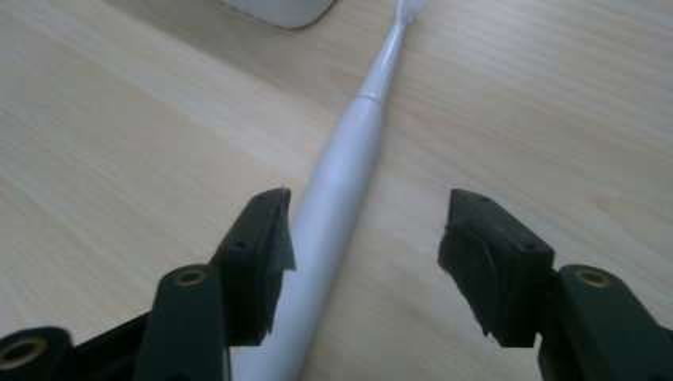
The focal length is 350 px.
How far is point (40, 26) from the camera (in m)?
0.227
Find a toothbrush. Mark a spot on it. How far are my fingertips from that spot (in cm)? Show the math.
Where the fingertips would meet: at (362, 216), depth ≈ 11.2 cm
Toothbrush: at (270, 362), depth ≈ 12.6 cm
Forward = object depth − fingertip depth = 12.6 − 11.2 = 1.4 cm
Right of the fingertips ≈ -3.3 cm
Down from the fingertips ≈ 5.5 cm
Distance = √(forward² + right² + down²) = √(1.4² + (-3.3)² + 5.5²) = 6.6 cm
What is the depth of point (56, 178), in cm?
18.6
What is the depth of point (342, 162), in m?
0.160
